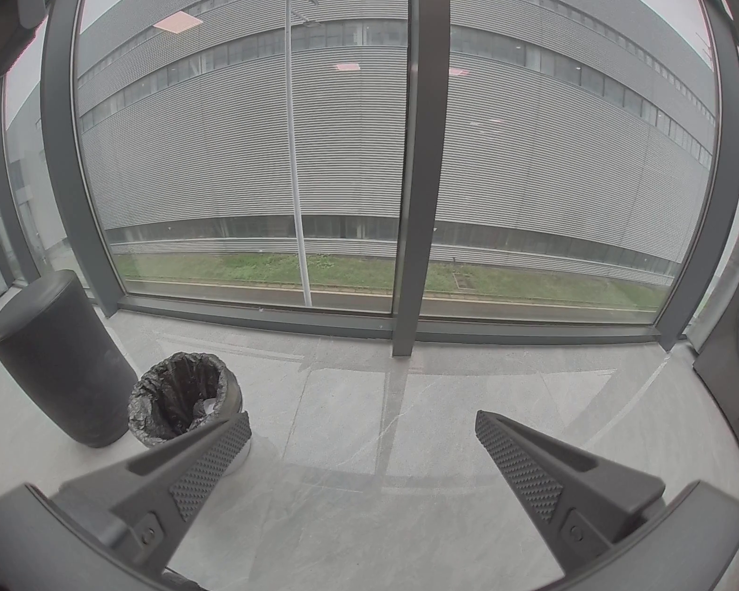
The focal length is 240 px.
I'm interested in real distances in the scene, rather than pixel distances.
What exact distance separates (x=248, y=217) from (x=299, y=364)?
0.517m

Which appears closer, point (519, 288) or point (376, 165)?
point (376, 165)

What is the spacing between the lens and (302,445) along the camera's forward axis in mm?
551

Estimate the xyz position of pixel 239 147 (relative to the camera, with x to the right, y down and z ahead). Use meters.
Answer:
(-0.387, -0.446, 0.608)

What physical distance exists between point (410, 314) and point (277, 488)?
0.569 metres

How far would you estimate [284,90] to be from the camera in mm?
523

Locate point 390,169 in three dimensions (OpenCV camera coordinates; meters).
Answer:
(0.060, -0.352, 0.640)

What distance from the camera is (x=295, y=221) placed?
0.738 meters

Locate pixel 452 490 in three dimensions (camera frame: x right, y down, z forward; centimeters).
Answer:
(19.6, 45.0, 46.2)

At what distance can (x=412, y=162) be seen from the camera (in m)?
0.504

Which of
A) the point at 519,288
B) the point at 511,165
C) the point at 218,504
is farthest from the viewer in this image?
the point at 519,288

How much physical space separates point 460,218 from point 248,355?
839mm

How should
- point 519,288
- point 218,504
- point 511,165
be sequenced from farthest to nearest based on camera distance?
point 519,288 → point 511,165 → point 218,504

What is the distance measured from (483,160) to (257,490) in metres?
1.036

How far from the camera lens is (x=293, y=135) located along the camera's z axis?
593 mm

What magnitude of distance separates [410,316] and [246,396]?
0.547 meters

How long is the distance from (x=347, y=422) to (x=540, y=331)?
0.804 meters

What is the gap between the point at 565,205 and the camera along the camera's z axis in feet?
2.200

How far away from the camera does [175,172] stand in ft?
2.108

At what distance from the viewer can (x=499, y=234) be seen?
734mm

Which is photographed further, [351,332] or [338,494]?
[351,332]

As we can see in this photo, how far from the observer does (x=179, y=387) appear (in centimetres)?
44.9

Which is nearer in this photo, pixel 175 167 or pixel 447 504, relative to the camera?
pixel 447 504
